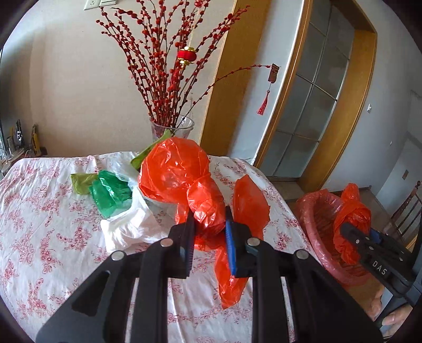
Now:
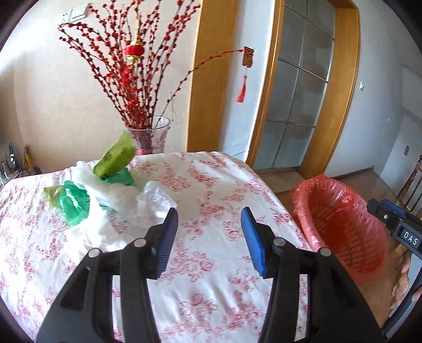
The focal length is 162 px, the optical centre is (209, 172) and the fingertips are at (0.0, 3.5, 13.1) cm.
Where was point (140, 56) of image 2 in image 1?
[192, 61]
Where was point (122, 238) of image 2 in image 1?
[163, 230]
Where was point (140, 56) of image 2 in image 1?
[192, 62]
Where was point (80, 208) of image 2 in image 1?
[117, 199]
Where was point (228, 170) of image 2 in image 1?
[248, 177]
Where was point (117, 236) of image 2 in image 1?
[158, 228]
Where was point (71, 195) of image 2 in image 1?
[107, 185]
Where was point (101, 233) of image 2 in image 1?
[144, 225]
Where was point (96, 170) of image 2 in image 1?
[133, 163]
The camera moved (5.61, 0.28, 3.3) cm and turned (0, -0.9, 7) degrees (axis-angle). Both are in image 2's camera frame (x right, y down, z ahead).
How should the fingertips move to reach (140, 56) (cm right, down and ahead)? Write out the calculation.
In image 1: (192, 61)
Lens distortion: too large to triangulate
Depth ≈ 17.3 cm
Right of the camera ≈ -9.9 cm
Down from the camera ≈ -16.7 cm
From the fingertips = (right, down, depth) − fingertips = (-9.9, -16.7, 17.3) − (0.0, 3.5, 13.1) = (-9.9, -20.2, 4.2) cm
Between the fingers? no
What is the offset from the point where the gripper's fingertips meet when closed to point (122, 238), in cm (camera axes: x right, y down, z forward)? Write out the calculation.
In image 1: (163, 230)
Lens distortion: too large to triangulate
Depth ≈ 16.1 cm
Right of the camera ≈ -10.4 cm
Down from the camera ≈ 7.9 cm
From the fingertips = (right, down, depth) − fingertips = (-10.4, 7.9, 16.1) − (0.0, 3.5, 13.1) = (-10.4, 4.4, 3.0) cm
Between the fingers? no
